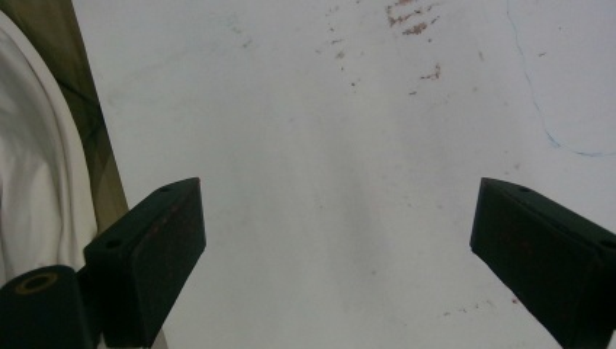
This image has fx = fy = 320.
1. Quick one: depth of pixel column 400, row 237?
Along the camera's viewing axis, pixel column 400, row 237 is 221 millimetres out.
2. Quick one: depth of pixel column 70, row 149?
Along the camera's viewing axis, pixel column 70, row 149 is 326 millimetres out.
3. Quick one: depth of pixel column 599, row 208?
Along the camera's viewing axis, pixel column 599, row 208 is 207 millimetres out.
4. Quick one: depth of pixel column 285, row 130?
Along the camera's viewing axis, pixel column 285, row 130 is 228 millimetres out.
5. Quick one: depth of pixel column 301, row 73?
Along the camera's viewing axis, pixel column 301, row 73 is 227 millimetres out.
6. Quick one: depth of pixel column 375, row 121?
Along the camera's viewing axis, pixel column 375, row 121 is 222 millimetres out.
